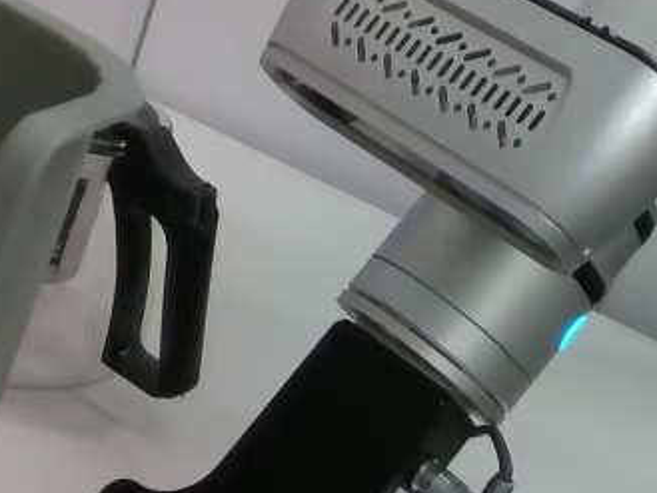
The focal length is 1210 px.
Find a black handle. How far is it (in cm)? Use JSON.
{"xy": [152, 180], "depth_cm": 47.9}
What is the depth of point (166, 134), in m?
0.492
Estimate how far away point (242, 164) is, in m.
0.874
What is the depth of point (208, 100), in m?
0.921
